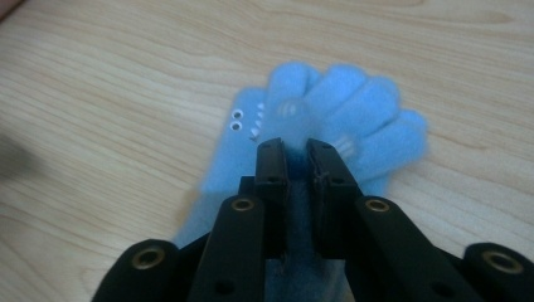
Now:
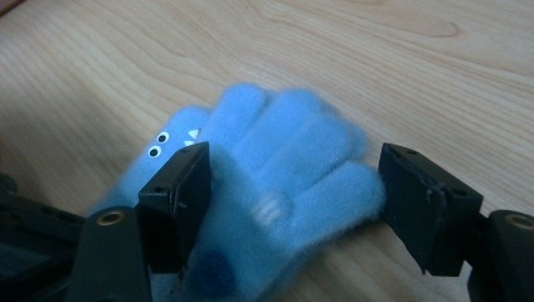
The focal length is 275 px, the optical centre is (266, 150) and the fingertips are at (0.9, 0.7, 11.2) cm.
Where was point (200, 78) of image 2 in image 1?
[232, 71]
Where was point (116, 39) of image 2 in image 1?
[126, 52]
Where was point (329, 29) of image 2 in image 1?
[326, 12]
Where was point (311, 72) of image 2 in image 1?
[327, 48]
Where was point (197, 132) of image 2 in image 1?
[263, 105]
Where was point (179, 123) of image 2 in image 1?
[246, 101]
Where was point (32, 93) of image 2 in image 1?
[52, 120]
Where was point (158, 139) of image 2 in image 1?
[233, 116]
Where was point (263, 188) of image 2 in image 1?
[337, 131]
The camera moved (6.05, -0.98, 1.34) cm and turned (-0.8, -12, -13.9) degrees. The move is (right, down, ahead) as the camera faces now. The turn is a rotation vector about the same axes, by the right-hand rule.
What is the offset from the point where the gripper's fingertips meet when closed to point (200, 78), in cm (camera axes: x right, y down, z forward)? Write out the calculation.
In image 1: (232, 71)
Lens distortion: small
Corrected for the turn = (232, 71) rotated by (0.8, 12, 13.9) degrees = (310, 68)
Parallax in x = 310 - 200 = 110 px
Pixels from centre = 310 - 266 = 44 px
Depth = (focal length * move right - pixels from centre * move ahead) / parallax = (275 * 6.05 - 44 * 1.34) / 110 = (1663.75 - 58.96) / 110 = 1604.79 / 110 = 14.6 cm
Right of the camera = (x - centre x) * depth / focal length = (200 - 266) * 14.6 / 275 = -3.5 cm
Down from the camera = (y - centre y) * depth / focal length = (78 - 150) * 14.6 / 275 = -3.8 cm
Offset = (right, down, depth) - fingertips = (-3.5, -3.8, 14.6) - (0.9, 0.7, 11.2) = (-4.4, -4.5, 3.4) cm
Would closing now pinch that exact spot? no
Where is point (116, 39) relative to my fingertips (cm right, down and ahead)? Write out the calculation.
In image 1: (126, 52)
Lens distortion: small
Corrected for the turn = (126, 52) rotated by (0.8, 12, 13.9) degrees = (217, 32)
Parallax in x = 217 - 116 = 101 px
Pixels from centre = 217 - 266 = -49 px
Depth = (focal length * move right - pixels from centre * move ahead) / parallax = (275 * 6.05 - (-49) * 1.34) / 101 = (1663.75 - (-65.66)) / 101 = 1729.41 / 101 = 17.1 cm
Right of the camera = (x - centre x) * depth / focal length = (116 - 266) * 17.1 / 275 = -9.3 cm
Down from the camera = (y - centre y) * depth / focal length = (39 - 150) * 17.1 / 275 = -6.9 cm
Offset = (right, down, depth) - fingertips = (-9.3, -6.9, 17.1) - (0.9, 0.7, 11.2) = (-10.2, -7.6, 5.9) cm
Would closing now pinch that exact spot? no
